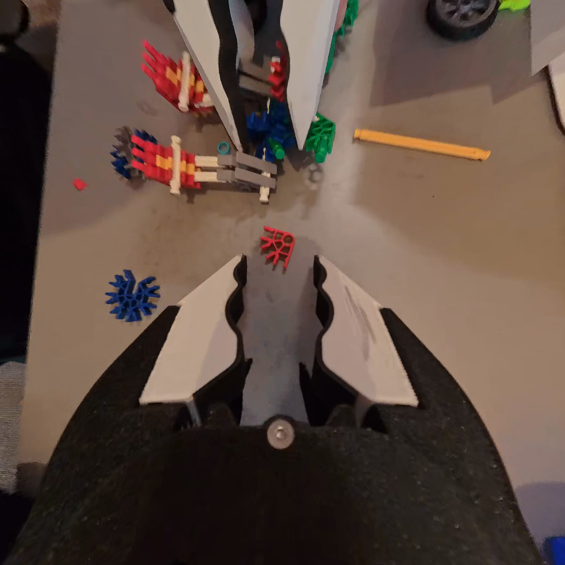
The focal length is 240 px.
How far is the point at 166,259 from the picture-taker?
6.87 inches

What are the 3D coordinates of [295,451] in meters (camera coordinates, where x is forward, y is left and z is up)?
(0.049, -0.003, -0.035)

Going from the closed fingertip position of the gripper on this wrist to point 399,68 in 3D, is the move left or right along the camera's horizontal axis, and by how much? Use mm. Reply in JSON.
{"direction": "right", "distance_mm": 84}

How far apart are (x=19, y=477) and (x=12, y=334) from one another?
0.564 feet

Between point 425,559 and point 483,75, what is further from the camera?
point 483,75

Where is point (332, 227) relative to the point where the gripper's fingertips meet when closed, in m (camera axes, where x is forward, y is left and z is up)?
(0.012, -0.034, 0.023)

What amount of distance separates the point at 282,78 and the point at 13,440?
1522 mm

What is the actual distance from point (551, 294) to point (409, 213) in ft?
0.317

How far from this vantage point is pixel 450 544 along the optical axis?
38 millimetres

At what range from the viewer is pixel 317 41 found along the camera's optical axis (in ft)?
0.341

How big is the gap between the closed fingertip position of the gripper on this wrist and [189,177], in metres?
0.080

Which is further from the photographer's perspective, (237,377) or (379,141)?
(379,141)

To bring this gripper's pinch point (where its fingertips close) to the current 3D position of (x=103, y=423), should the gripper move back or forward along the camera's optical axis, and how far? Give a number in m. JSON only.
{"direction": "back", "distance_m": 0.096}

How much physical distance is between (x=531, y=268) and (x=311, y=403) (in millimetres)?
162

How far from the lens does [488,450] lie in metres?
0.053

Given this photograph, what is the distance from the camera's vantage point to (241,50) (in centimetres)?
14.0

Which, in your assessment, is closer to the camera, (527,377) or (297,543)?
(297,543)

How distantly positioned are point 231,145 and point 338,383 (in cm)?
18.1

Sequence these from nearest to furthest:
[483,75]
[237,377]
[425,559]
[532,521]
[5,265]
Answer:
[425,559] → [237,377] → [532,521] → [483,75] → [5,265]

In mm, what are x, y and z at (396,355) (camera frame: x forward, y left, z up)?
(75, -36, -23)

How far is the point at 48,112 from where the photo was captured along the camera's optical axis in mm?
230

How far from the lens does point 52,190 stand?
0.625ft

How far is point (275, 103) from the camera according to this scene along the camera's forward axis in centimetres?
14.2

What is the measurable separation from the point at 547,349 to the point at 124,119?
0.337 m

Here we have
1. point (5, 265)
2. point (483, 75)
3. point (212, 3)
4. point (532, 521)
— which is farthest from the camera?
point (5, 265)

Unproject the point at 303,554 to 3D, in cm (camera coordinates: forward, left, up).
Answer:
(3.7, -0.3, -4.2)

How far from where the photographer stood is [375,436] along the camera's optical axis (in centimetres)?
5.1
